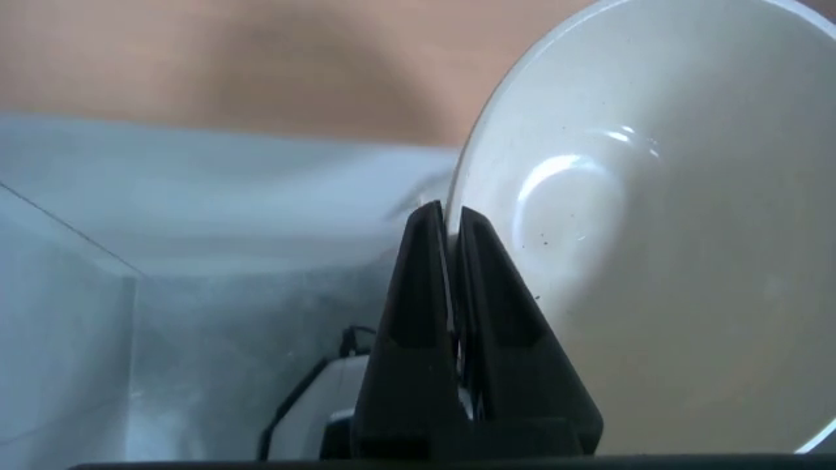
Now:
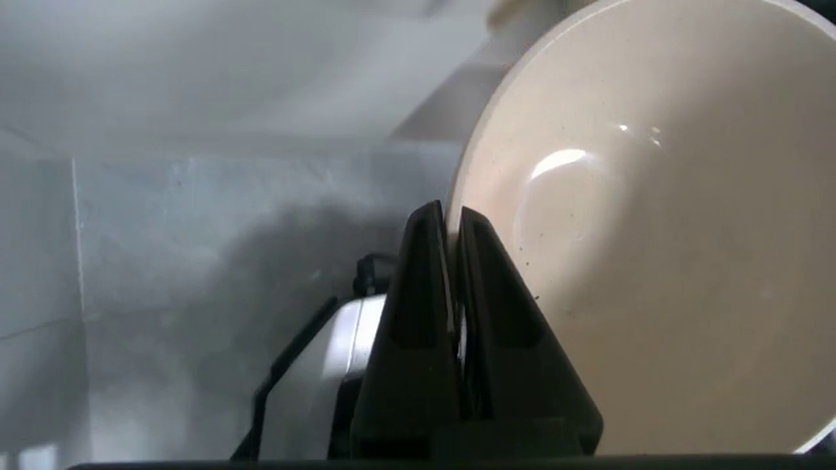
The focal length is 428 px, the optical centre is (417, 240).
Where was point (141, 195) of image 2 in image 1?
[182, 295]
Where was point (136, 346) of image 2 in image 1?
[166, 417]
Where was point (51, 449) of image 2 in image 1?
out of view
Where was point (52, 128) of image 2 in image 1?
[140, 255]
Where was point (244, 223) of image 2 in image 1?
[258, 317]
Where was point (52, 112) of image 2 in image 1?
[146, 248]
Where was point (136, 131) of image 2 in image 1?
[192, 255]
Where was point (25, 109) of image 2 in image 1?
[132, 247]
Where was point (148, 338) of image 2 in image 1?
[175, 411]
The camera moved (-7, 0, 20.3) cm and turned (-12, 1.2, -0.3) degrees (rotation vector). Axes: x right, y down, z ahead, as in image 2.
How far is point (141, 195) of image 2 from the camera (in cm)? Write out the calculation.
Match in image 1: (182, 295)
Lens distortion: small
Corrected for the turn = (182, 295) rotated by (12, -1.2, 0.3) degrees = (171, 204)
Shift in x = 171 − 141 = 30 px
Pixels from centre = 171 − 417 = -246 px
Depth = (focal length × move right − pixels from centre × move ahead) ÷ shift = (428 × (-7) − (-246) × 20.3) ÷ 30 = (-2996 − (-4993.8)) ÷ 30 = 1997.8 ÷ 30 = 66.6 cm
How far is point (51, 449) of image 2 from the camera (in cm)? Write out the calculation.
Match in image 1: out of view, so can't triangulate
Depth by eye ≈ 52.1 cm
